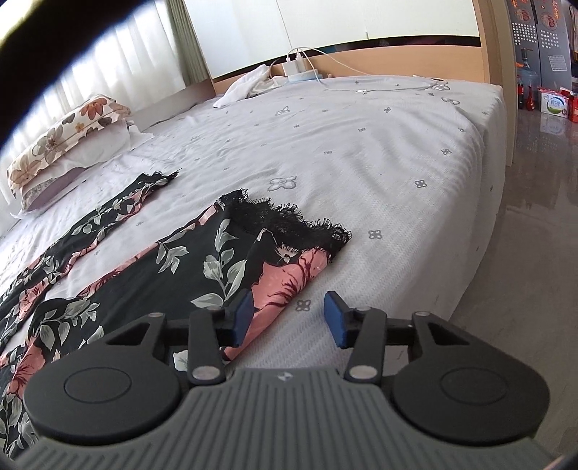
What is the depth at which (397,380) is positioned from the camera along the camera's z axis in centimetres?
5.1

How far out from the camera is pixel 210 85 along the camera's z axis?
1.676m

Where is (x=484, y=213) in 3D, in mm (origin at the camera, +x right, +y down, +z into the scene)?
(395, -29, 432)

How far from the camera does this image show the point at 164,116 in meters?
1.606

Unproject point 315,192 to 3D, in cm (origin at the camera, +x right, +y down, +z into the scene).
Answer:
(3.2, -3.8, 28.5)

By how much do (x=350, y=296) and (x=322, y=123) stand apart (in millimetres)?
380

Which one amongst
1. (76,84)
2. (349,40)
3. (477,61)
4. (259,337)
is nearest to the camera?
(259,337)

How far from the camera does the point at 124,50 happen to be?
1245 millimetres

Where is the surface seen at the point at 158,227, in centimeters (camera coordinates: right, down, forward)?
(-17.4, -0.1, 34.2)

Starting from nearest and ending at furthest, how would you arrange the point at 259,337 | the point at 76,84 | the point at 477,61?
the point at 259,337, the point at 477,61, the point at 76,84

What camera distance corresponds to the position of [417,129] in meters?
0.330

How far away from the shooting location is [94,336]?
0.653ft

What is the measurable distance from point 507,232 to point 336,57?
2.987ft

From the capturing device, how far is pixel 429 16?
1.737 ft

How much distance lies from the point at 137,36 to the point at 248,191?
5.934 feet

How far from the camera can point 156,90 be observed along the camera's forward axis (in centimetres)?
150.5

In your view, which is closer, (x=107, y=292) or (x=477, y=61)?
(x=107, y=292)

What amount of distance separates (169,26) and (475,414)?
2.138 meters

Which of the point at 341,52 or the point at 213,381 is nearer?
the point at 213,381

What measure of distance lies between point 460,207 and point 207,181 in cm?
36.1

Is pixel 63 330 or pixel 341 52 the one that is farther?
pixel 341 52

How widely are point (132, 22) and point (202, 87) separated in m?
0.753

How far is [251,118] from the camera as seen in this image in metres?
0.686
